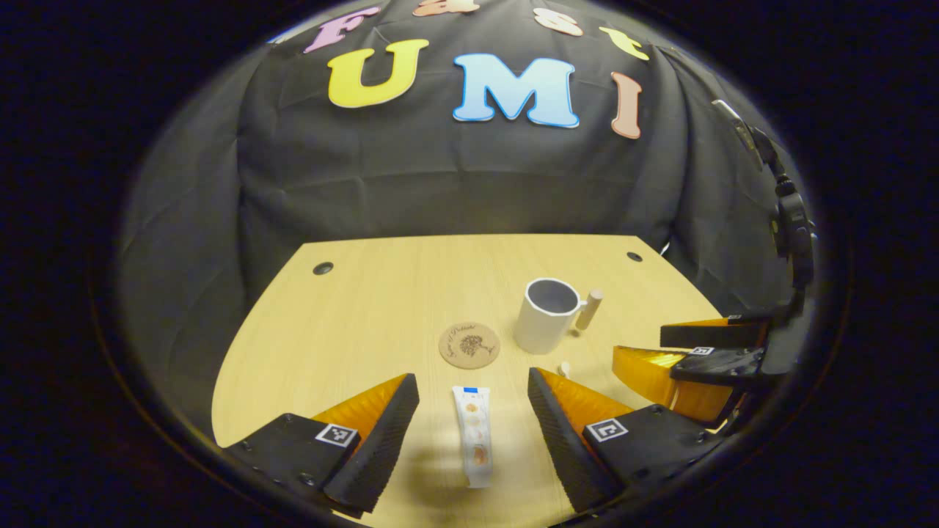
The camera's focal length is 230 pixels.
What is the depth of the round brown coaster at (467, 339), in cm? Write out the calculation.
True size ≈ 10.1 cm
Edges: (439, 345), (499, 345)
Size in the image = 499 − 439 = 60 px
Depth = focal length × true size ÷ size in the image = 230 × 10.1 ÷ 60 = 38.7 cm
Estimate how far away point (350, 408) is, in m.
0.084
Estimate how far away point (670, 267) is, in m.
0.594
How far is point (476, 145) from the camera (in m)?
0.621
